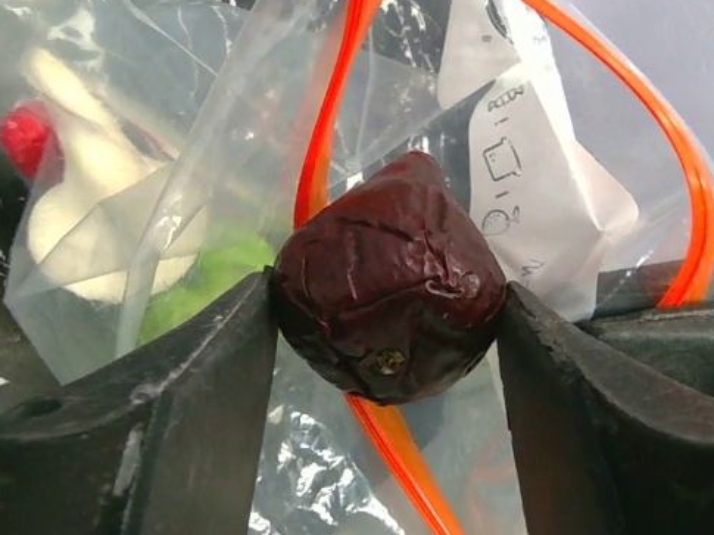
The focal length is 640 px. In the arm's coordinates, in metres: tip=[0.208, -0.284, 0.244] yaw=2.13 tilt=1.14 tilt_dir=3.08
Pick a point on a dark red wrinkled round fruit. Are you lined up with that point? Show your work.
Dark red wrinkled round fruit: at (386, 277)
Going straight down, the gripper lands at: (9, 238)
Offset right in the image ≈ -0.017 m, after correcting for the viewing angle (in raw pixels, the point is right of the landing spot)
Offset up in the image ≈ 0.006 m, after correcting for the viewing angle (in raw pixels, the point is below the landing spot)
Image right, in the arm's axes = (cos(yaw), sin(yaw)) = (cos(2.13), sin(2.13)) = (-0.531, 0.848)
Image up, in the arm's axes = (-sin(yaw), cos(yaw)) = (-0.848, -0.531)
Move = offset right * image right + offset up * image up = -0.017 * (-0.531, 0.848) + 0.006 * (-0.848, -0.531) = (0.004, -0.018) m
Target = tip + move = (0.208, -0.284) + (0.004, -0.018) = (0.212, -0.302) m
Distance to move = sqrt(0.004^2 + (-0.018)^2) = 0.018 m
Lined up (within 0.02 m)? 0.018 < 0.02, so yes
